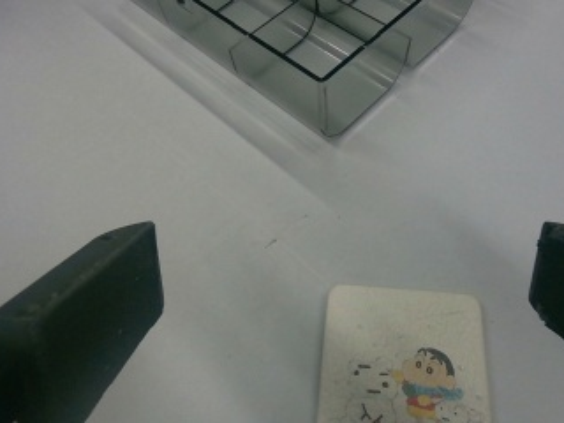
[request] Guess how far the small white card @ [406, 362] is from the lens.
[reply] Approximately 136 millimetres.
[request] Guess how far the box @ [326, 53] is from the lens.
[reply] Approximately 210 millimetres.
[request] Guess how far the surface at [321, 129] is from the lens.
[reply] Approximately 172 millimetres.
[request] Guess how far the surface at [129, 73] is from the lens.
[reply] Approximately 225 millimetres.
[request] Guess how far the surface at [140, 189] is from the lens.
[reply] Approximately 188 millimetres.
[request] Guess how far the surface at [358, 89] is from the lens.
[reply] Approximately 194 millimetres.
